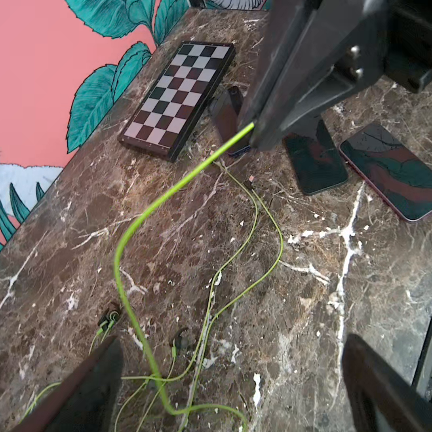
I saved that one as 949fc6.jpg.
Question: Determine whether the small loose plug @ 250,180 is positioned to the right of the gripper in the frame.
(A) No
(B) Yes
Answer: (B) Yes

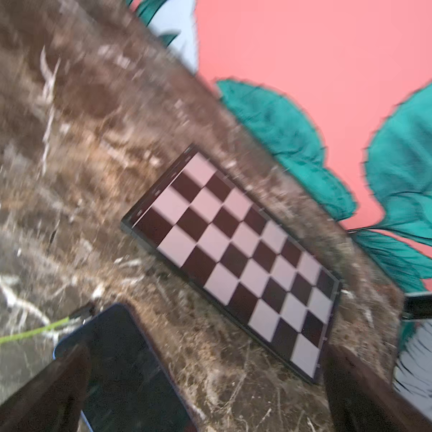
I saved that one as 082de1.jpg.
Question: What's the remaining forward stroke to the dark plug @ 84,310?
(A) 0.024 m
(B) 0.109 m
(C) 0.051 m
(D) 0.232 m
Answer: (B) 0.109 m

